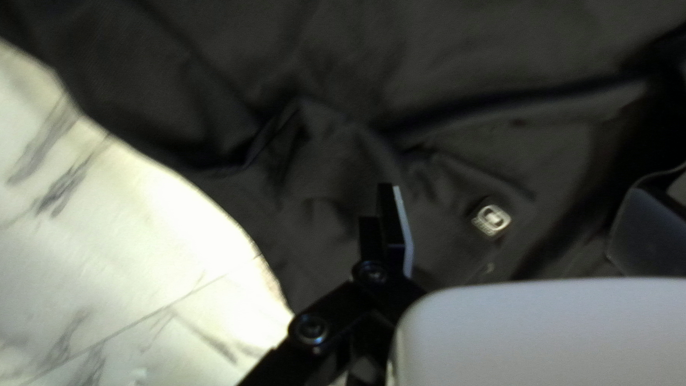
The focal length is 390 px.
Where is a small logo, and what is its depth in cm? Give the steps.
Pixel: (491, 218)
Endpoints: (478, 210), (503, 229)
Size in pixels = √((503 - 478)² + (229 - 210)²) = 31 px
Physical size ≈ 2.0 cm
Distance from the camera = focal length · physical size / size in pixels = 390 · 2.0 / 31 = 25.2 cm
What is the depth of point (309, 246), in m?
0.233
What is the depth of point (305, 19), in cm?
18.3
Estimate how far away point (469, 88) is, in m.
0.208
